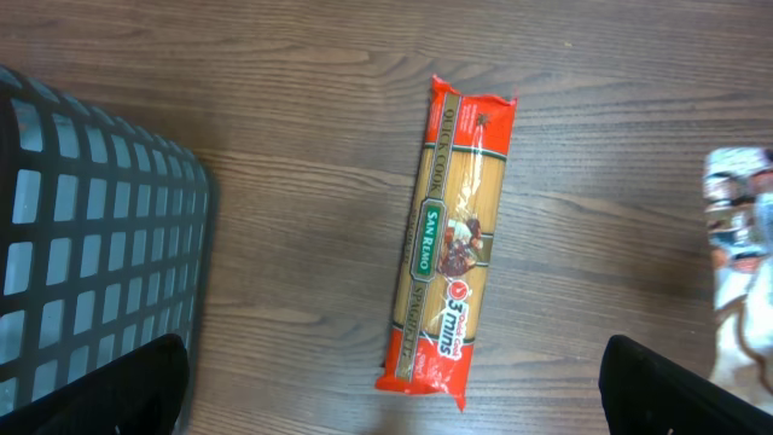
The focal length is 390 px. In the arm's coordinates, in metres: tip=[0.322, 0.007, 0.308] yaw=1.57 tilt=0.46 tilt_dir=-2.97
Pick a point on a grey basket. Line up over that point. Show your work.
Grey basket: at (109, 193)
Going straight down, the gripper lands at: (412, 254)
Offset right in the image ≈ -0.192 m
Offset up in the image ≈ 0.048 m
Image right, in the arm's axes = (cos(yaw), sin(yaw)) = (cos(1.57), sin(1.57)) = (0.001, 1.000)
Image up, in the arm's axes = (-sin(yaw), cos(yaw)) = (-1.000, 0.001)
Move = offset right × image right + offset up × image up = -0.192 × (0.001, 1.000) + 0.048 × (-1.000, 0.001) = (-0.048, -0.192) m
Goal = tip + move = (0.322, 0.007) + (-0.048, -0.192) = (0.274, -0.185) m
Distance to move = √((-0.048)² + (-0.192)²) = 0.198 m
Lined up before moving (within 0.02 m)? 0.198 ≥ 0.02, so no
